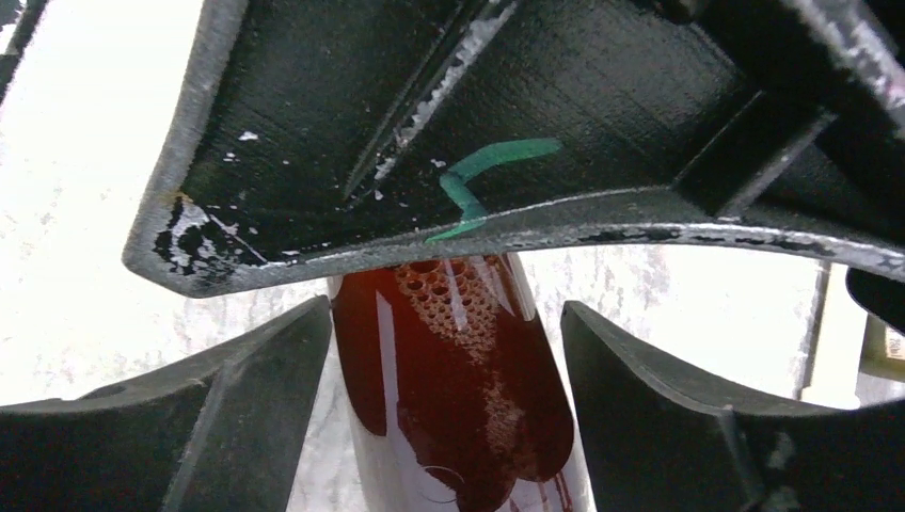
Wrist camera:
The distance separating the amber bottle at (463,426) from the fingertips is 0.05 m.
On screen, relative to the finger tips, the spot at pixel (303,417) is lower.
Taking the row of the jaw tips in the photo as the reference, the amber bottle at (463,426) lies below it.
